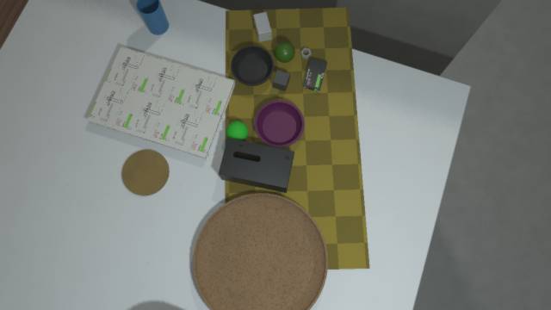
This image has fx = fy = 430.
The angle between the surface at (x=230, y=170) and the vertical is 89°.
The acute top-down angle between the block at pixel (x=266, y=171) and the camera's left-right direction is 12°.
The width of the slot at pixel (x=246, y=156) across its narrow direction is 1.2cm.
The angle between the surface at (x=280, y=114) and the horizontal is 2°.
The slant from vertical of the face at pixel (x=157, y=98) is 90°.
